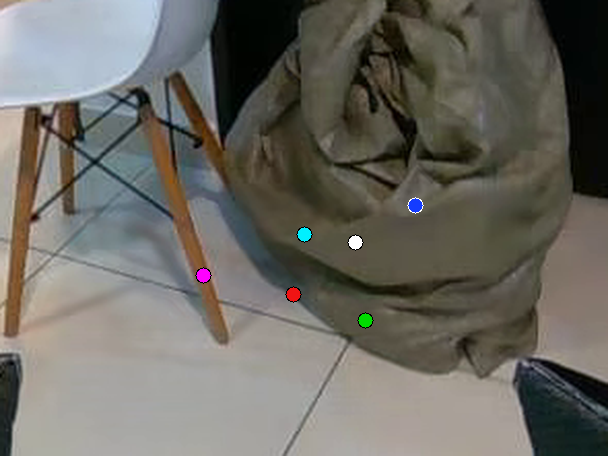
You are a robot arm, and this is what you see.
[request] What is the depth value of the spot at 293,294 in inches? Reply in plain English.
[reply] The depth is 52.2 inches.
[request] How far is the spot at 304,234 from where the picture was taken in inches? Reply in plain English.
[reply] Estimated at 46.6 inches.
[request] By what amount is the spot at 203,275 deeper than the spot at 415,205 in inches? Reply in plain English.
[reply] 6.5 inches.
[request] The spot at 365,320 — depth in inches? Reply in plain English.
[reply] Somewhere near 46.7 inches.
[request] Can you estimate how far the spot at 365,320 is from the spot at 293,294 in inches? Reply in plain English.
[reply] The distance is about 6.8 inches.
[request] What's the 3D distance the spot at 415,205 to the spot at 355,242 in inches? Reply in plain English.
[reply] ~4.3 inches
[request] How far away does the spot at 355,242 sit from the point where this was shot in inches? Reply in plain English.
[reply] It's about 43.8 inches away.
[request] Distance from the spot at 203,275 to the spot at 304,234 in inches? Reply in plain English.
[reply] Around 6.2 inches.
